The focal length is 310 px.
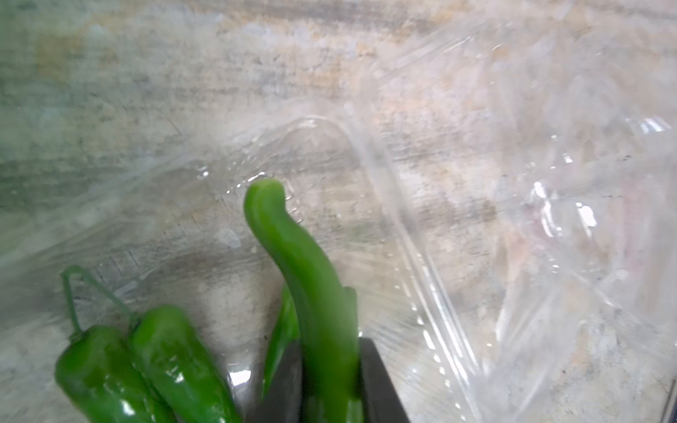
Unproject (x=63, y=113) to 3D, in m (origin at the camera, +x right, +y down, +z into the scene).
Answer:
(-0.103, -0.035, 0.110)

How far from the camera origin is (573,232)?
25.0 cm

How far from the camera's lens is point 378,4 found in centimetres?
16.6

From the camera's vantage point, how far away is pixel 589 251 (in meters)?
0.260

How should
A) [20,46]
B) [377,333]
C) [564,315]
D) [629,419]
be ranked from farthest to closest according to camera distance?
[629,419] → [564,315] → [377,333] → [20,46]

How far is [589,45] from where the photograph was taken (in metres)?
0.255

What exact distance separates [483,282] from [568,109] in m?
0.153

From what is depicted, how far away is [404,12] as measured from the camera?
6.83 inches

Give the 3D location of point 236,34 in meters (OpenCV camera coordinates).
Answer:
(-0.047, -0.076, 0.134)

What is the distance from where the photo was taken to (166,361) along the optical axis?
0.113 metres

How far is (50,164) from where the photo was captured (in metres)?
0.110

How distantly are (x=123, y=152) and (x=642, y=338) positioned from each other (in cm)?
42.8

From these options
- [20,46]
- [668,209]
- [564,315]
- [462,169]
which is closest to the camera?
[20,46]

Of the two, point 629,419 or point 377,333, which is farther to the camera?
point 629,419

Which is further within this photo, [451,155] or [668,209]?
[668,209]

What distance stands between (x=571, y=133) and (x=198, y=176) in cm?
27.7

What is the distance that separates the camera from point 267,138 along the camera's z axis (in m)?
0.143

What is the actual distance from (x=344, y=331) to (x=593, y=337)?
0.279m

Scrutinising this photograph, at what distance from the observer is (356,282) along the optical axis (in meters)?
0.167

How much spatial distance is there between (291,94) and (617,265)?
0.315 meters

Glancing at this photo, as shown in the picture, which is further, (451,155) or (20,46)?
(451,155)

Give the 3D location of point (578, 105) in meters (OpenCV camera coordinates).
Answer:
(0.197, -0.082, 0.250)

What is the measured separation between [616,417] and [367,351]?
1.065 feet
